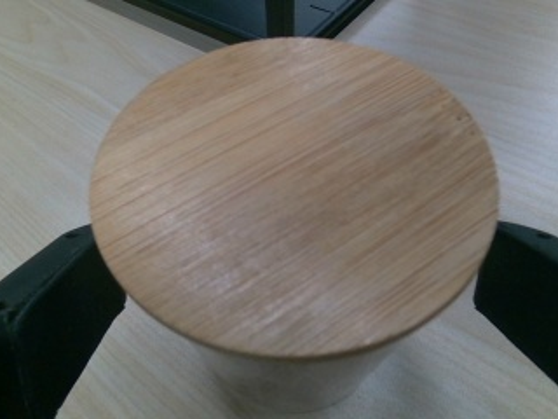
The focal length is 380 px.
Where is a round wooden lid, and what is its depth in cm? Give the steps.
Location: (293, 187)
Edge pixels: (91, 199), (497, 199)
Size in pixels = 497 - 91 = 406 px
Real size ~ 6.3 cm
Depth = focal length * real size / size in pixels = 380 * 6.3 / 406 = 5.9 cm
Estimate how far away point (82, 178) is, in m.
0.175
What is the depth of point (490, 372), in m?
0.121
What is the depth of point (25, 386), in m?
0.059
